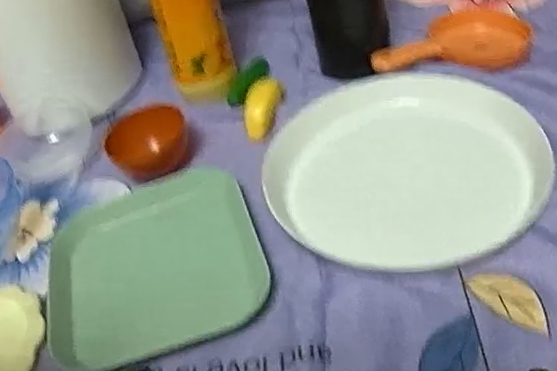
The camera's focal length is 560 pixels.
Question: Should the robot plan a narrower path for the small dark orange bowl at (147,143) than for the green square plate at (159,268)?
A) yes
B) no
Answer: A) yes

Question: Which direction, left or right, would you tug the round white plate at (405,171) to get it farther from the middle of the image?
A) right
B) left
Answer: A) right

Question: If the round white plate at (405,171) were laid flat and centered on top of the small dark orange bowl at (147,143), would it overhang the edges?
A) no
B) yes
Answer: B) yes

